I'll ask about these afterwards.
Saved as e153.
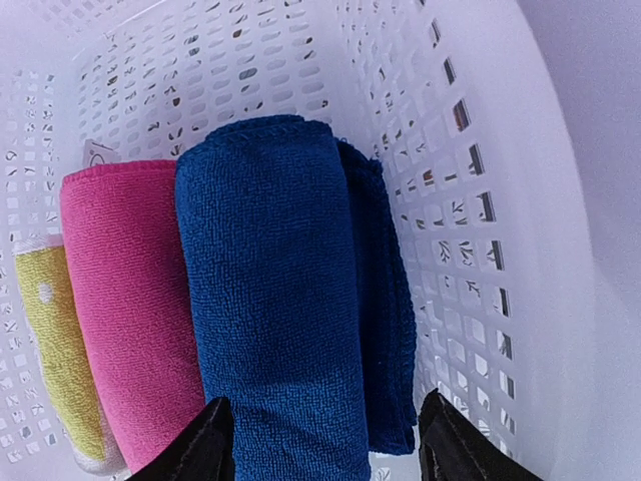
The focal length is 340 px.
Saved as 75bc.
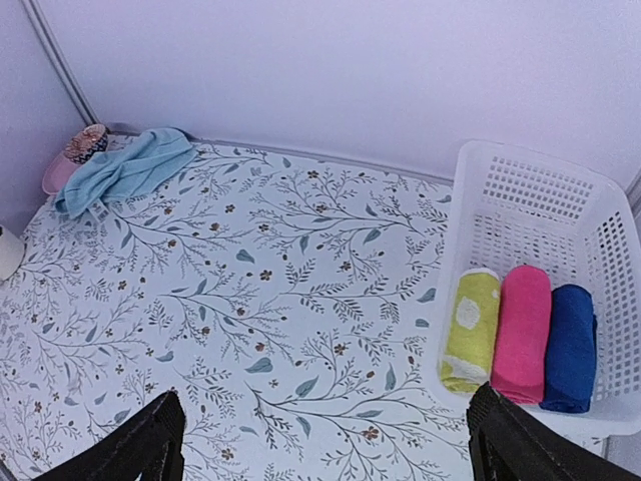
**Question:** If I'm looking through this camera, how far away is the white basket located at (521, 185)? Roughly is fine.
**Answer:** 433 mm

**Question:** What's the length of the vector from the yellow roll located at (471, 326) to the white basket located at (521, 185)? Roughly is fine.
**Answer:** 241 mm

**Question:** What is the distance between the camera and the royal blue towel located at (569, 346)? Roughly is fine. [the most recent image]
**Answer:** 289 mm

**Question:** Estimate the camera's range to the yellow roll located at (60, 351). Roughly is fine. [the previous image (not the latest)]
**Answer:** 130 mm

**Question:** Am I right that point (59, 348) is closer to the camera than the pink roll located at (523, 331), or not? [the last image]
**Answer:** No

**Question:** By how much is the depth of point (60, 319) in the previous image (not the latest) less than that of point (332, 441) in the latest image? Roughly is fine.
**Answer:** 193 mm

